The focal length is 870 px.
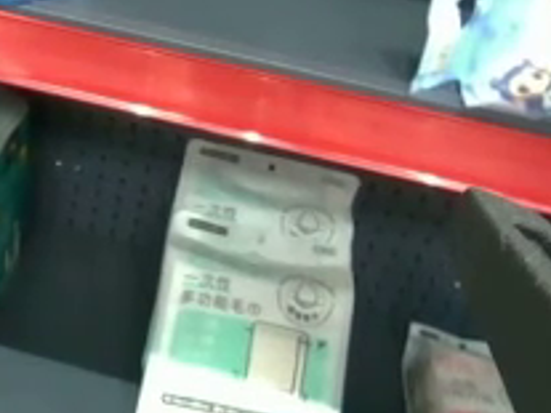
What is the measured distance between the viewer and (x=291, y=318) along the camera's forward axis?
810 millimetres

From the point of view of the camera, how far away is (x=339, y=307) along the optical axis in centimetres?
82.6

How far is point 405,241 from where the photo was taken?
3.117 feet

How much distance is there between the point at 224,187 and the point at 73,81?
38.0 cm

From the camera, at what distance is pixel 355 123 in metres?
0.524

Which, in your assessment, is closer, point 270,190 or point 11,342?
point 11,342

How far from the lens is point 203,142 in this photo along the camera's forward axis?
89.2 cm

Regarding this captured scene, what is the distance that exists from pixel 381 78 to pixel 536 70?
0.255ft

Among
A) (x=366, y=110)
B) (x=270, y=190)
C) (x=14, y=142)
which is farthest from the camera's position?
(x=270, y=190)

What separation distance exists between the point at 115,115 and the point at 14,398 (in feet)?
0.971

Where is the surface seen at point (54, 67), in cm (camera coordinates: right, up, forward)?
(-12.9, 8.2, 50.6)

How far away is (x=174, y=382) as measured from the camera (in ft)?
2.484

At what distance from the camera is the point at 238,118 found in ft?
1.704

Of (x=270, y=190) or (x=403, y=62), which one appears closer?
(x=403, y=62)

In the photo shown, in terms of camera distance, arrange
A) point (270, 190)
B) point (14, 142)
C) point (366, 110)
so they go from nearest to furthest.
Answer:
point (366, 110)
point (14, 142)
point (270, 190)

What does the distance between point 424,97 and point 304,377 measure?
1.132ft

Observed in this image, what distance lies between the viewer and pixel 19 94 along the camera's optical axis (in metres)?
0.789

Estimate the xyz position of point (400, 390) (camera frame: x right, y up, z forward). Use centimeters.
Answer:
(11.9, -18.3, 91.1)

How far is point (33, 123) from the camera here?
2.874ft

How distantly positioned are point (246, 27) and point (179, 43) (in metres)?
0.051

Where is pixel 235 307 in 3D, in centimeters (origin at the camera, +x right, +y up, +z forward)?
(-3.6, -9.1, 79.8)

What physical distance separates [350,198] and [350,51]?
36.9cm
